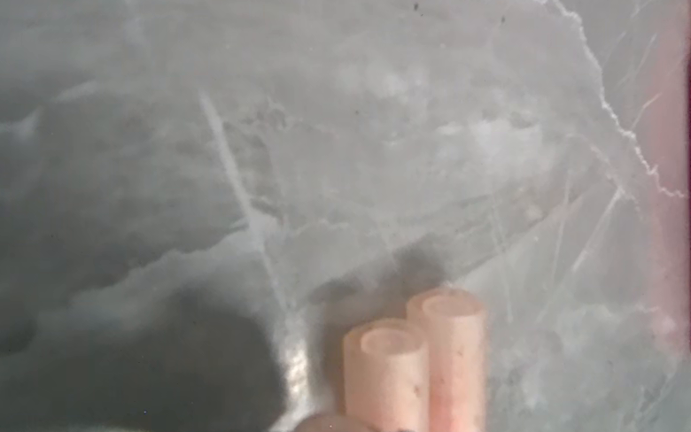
> Which sits further from the lens, pixel x=625, y=84 or pixel x=216, y=6?
pixel x=625, y=84
> Which sits further from the lens, pixel x=643, y=65 or pixel x=167, y=197?
pixel x=643, y=65
> Which sits further from the lens, pixel x=168, y=381 or pixel x=509, y=79?
pixel x=509, y=79
> Pixel x=167, y=197 and pixel x=643, y=65: distance (millimetres)? Number only.
143
> How far into the scene is pixel x=345, y=83, counting from the camera (millimetres)? Number only.
103
> need distance pixel x=168, y=381 to pixel x=625, y=84
I need it in millimetres. Number only.
139
> Taking depth into account, what's the distance between pixel x=509, y=79 and pixel x=345, y=83 (millimetres)? Number only.
47
